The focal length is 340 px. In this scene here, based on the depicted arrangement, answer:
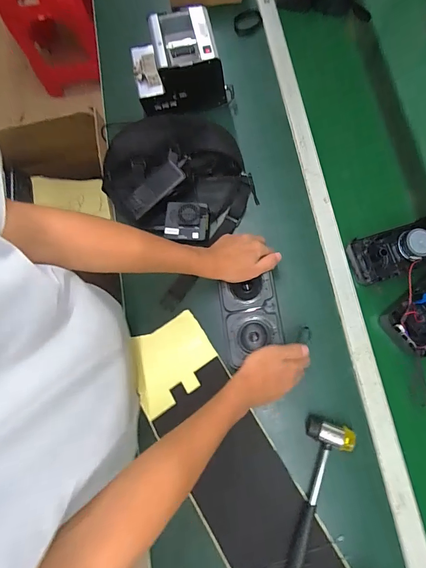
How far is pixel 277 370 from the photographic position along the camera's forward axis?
52.6 cm

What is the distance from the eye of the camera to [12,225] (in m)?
0.388

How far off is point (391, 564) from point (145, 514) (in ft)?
1.567

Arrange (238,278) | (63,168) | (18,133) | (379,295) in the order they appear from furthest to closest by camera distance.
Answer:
1. (63,168)
2. (18,133)
3. (379,295)
4. (238,278)

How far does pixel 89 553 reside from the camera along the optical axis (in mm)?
356

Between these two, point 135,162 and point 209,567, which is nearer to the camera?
point 209,567

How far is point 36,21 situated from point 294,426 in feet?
5.693

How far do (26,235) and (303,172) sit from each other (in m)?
0.515

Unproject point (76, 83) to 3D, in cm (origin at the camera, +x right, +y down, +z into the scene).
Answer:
(-63.4, -96.9, 161.7)

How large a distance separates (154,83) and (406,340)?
689 mm

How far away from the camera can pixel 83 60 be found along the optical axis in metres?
1.495

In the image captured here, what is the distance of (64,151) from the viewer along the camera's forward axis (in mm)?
1022

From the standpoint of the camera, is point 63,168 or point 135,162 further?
point 63,168

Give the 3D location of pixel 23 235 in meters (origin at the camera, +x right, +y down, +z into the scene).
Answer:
(-0.195, -0.059, 0.399)

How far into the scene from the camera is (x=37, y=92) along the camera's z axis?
1.762m

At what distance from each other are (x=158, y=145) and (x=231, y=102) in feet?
0.627

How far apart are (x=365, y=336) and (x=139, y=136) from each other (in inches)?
23.85

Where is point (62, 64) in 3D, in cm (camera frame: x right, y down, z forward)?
(-67.6, -101.6, 155.4)

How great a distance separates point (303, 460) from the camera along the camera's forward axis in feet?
2.034

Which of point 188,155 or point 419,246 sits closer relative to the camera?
point 419,246

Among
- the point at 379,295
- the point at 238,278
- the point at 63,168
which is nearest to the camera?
the point at 238,278

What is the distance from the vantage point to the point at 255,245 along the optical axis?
55.9 cm

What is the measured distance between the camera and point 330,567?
0.592 m
